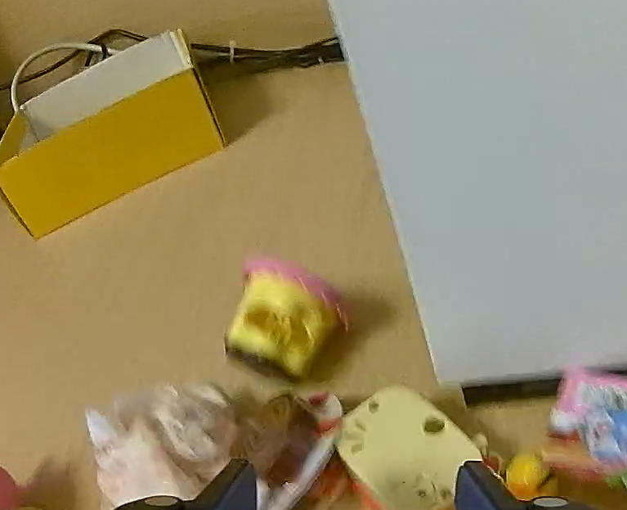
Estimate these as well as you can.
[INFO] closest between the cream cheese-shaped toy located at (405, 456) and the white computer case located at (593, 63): The white computer case.
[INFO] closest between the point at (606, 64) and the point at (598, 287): The point at (606, 64).
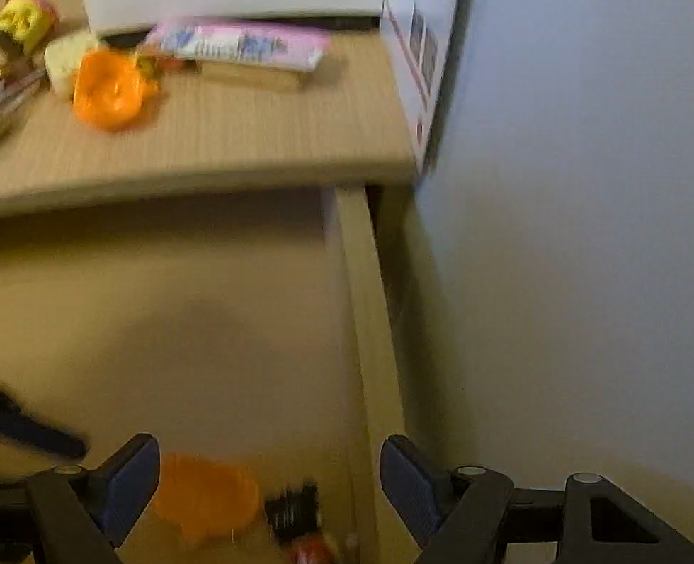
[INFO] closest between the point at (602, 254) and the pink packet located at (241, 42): The point at (602, 254).
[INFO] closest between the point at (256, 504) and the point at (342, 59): The point at (256, 504).
